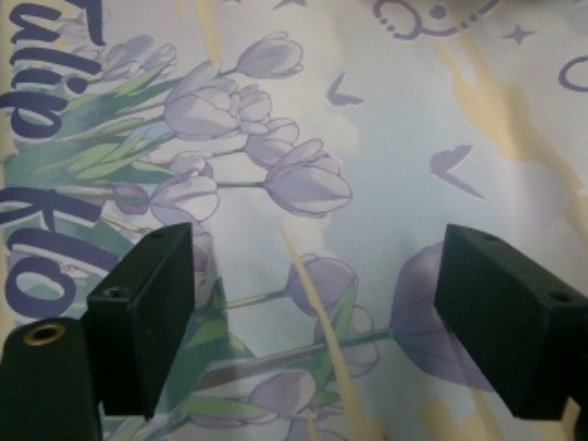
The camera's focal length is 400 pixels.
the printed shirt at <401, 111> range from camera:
12.8 cm.
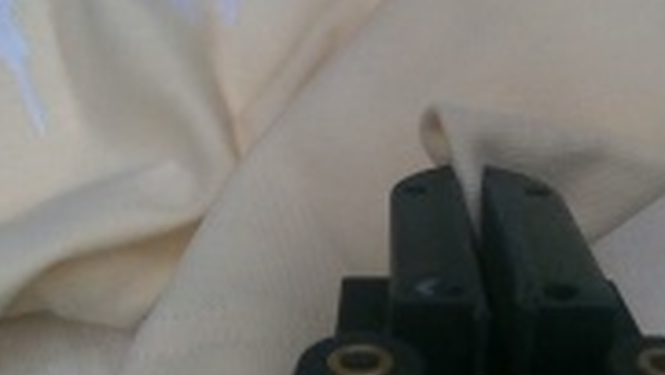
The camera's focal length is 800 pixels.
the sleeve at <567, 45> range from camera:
13.2 cm.
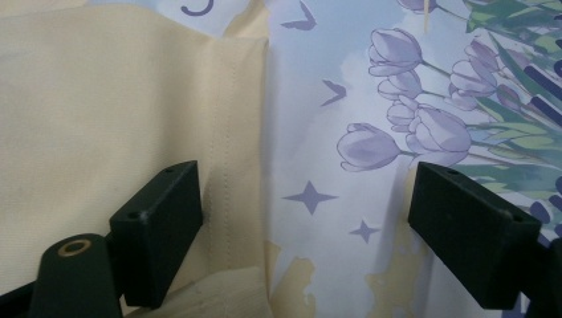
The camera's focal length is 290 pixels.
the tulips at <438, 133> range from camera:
11.5 cm.
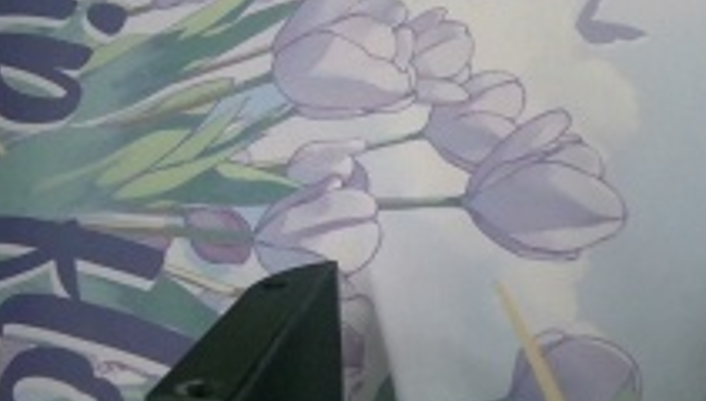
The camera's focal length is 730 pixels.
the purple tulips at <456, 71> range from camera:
13.0 cm.
